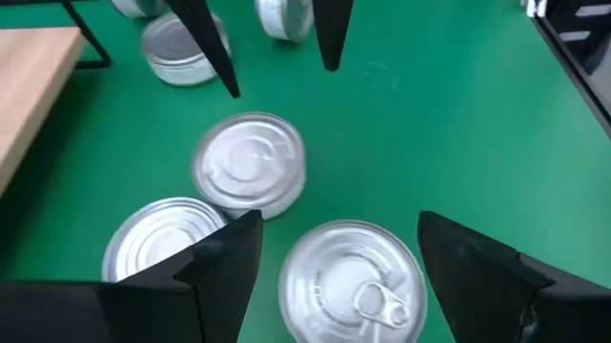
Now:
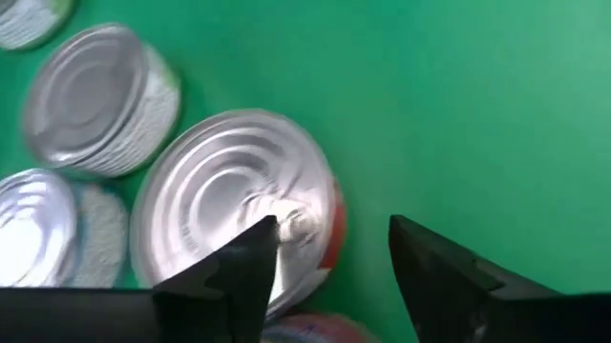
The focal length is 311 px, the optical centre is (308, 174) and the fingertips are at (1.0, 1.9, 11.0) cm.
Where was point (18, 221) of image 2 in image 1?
[173, 239]
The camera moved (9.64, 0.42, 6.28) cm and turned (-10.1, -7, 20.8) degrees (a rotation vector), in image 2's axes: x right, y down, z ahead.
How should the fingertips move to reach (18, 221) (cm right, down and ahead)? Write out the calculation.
Same point in image 1: (173, 239)
Lens distortion: small
With the camera's turn undone = (173, 239) rotated by (10.1, 7, -20.8) degrees = (239, 217)
Disparity in x = 239 - 18 = 221 px
Pixels from centre = 239 - 308 = -69 px
Depth = (focal length * move right - pixels from centre * move ahead) / disparity = (311 * 9.64 - (-69) * 6.28) / 221 = (2998.04 - (-433.32)) / 221 = 3431.36 / 221 = 15.5 cm
Right of the camera: about -14.7 cm
Down from the camera: about 2.4 cm
From the fingertips = (right, down, depth) - fingertips = (-14.7, 2.4, 15.5) - (1.0, 1.9, 11.0) = (-15.7, 0.5, 4.5) cm
Would the fingertips close on that exact spot? no
